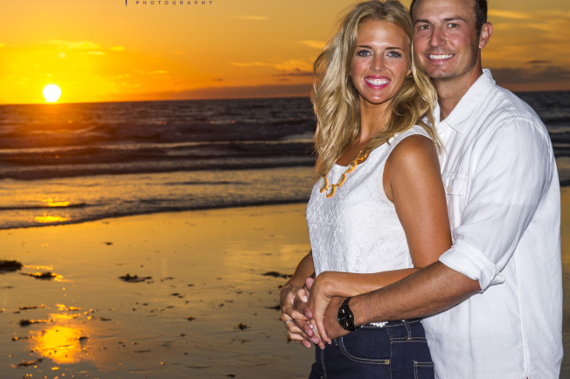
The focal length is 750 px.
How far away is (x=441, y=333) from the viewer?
2.53m

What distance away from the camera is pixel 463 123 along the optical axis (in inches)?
104

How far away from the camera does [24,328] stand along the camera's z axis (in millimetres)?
6660

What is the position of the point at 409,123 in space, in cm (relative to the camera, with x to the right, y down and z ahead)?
(45, -23, 266)

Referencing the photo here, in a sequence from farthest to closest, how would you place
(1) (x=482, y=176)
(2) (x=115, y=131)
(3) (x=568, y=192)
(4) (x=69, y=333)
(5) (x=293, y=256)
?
(2) (x=115, y=131), (3) (x=568, y=192), (5) (x=293, y=256), (4) (x=69, y=333), (1) (x=482, y=176)

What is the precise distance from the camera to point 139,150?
28.3m

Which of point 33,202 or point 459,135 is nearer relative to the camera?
point 459,135

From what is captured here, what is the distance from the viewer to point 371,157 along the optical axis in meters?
2.66

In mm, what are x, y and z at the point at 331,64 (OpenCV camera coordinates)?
(191, -509, 3020)

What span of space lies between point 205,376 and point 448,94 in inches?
135

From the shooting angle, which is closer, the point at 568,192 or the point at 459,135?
the point at 459,135

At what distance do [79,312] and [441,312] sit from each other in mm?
5324

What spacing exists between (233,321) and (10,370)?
6.42 ft

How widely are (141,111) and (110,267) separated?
62.9 meters

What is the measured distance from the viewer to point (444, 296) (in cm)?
231

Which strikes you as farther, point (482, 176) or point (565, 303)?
point (565, 303)

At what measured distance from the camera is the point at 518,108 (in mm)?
2423

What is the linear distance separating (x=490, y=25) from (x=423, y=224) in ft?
3.34

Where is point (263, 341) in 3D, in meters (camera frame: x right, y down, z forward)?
(-0.18, 1.26, 6.24)

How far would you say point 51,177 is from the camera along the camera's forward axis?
790 inches

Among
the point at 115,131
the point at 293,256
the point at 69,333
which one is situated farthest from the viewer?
the point at 115,131

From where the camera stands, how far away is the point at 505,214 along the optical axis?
228 centimetres

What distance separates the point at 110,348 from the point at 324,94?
379cm
